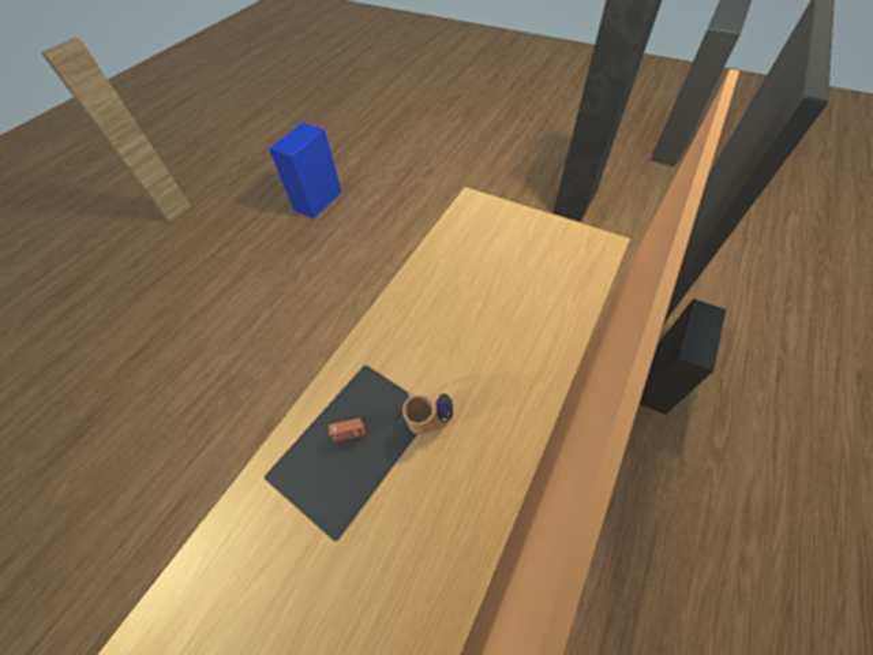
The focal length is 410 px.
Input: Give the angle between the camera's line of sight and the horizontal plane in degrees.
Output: 56
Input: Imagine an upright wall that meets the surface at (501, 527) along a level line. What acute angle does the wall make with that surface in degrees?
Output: 90
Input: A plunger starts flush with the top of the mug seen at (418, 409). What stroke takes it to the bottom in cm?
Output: 8.4
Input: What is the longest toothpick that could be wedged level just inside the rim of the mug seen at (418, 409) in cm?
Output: 7.1
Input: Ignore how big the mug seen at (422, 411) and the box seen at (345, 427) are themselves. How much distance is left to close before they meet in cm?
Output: 11.4
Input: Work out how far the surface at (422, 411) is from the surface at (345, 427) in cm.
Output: 20.8
